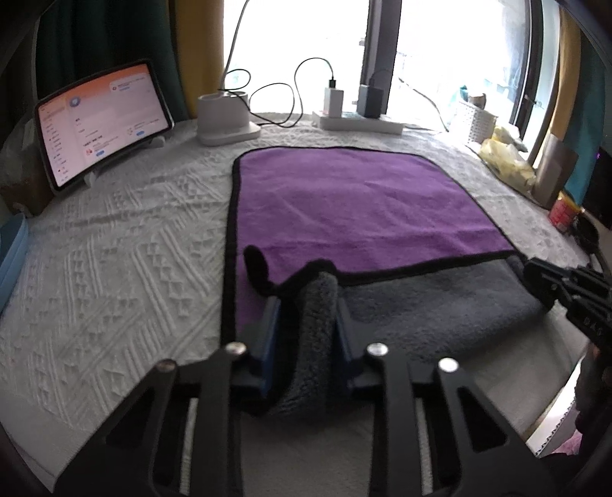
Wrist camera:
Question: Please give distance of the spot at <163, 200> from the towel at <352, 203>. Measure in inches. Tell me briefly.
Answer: Close to 7.6 inches.

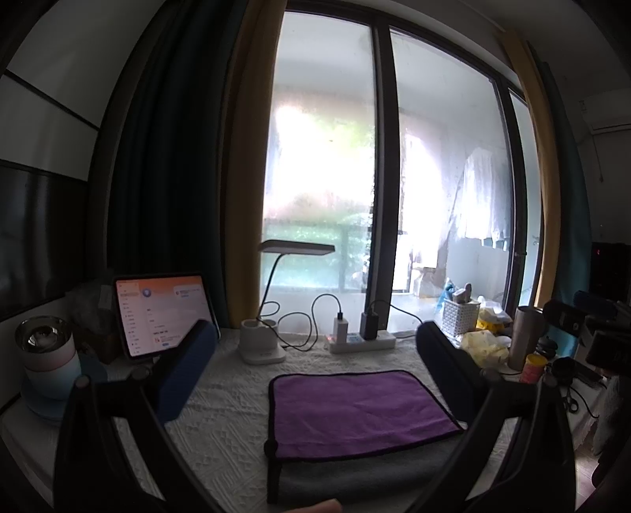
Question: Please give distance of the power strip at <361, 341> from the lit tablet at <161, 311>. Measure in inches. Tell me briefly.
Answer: Close to 19.6 inches.

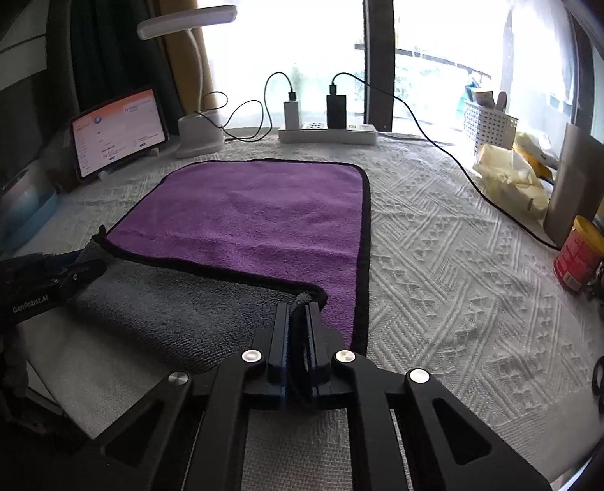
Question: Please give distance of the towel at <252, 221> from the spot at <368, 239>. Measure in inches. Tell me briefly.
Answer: Close to 4.3 inches.

